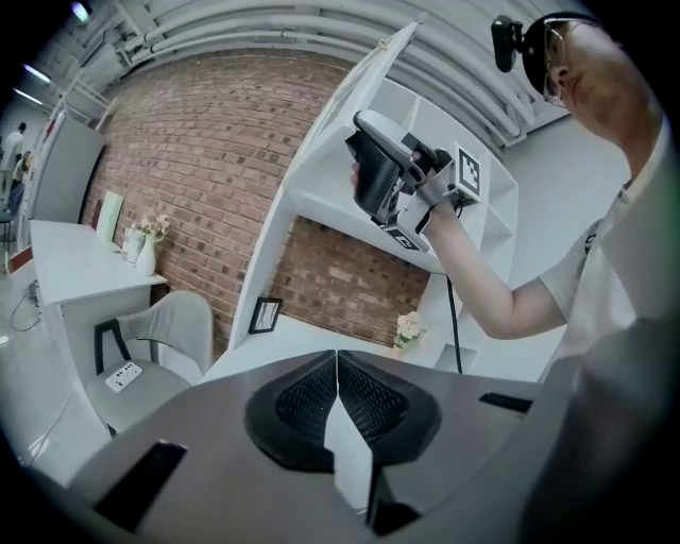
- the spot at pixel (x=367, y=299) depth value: 76.9 centimetres
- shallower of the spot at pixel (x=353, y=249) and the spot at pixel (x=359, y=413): the spot at pixel (x=359, y=413)
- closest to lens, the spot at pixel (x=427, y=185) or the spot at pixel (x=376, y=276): the spot at pixel (x=427, y=185)
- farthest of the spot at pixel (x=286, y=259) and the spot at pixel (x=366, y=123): the spot at pixel (x=286, y=259)
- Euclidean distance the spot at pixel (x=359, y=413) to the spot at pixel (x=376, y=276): 71.3 centimetres
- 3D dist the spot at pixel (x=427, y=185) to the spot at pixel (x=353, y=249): 58.5 centimetres
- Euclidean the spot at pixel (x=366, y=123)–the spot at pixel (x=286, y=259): 62.5 centimetres
